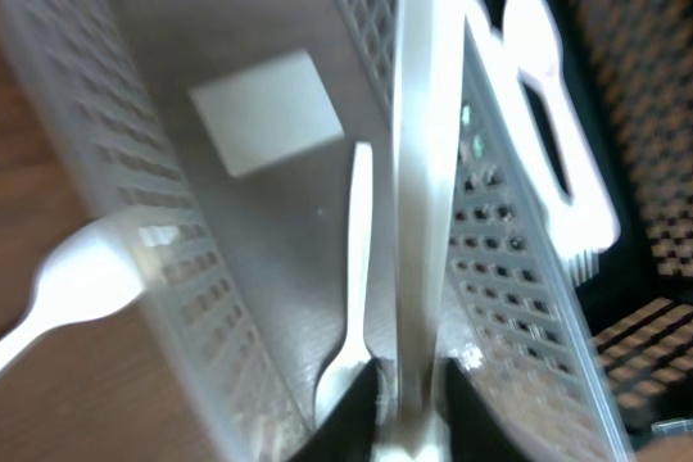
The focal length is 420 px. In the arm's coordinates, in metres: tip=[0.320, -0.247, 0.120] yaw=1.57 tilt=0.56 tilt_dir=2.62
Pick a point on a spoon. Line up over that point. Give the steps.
Spoon: at (348, 363)
Spot straight below the gripper: (333, 301)
Error right in the image ≈ 0.007 m
Error up in the image ≈ -0.031 m
Image right, in the arm's axes = (cos(yaw), sin(yaw)) = (cos(1.57), sin(1.57)) = (0.001, 1.000)
Image up, in the arm's axes = (-sin(yaw), cos(yaw)) = (-1.000, 0.001)
Move = error right * image right + error up * image up = 0.007 * (0.001, 1.000) + (-0.031) * (-1.000, 0.001) = (0.031, 0.007) m
Goal = tip + move = (0.320, -0.247) + (0.031, 0.007) = (0.351, -0.240) m
Distance to move = sqrt(0.031^2 + 0.007^2) = 0.032 m
Lined up before moving (within 0.02 m)? 0.032 >= 0.02, so no
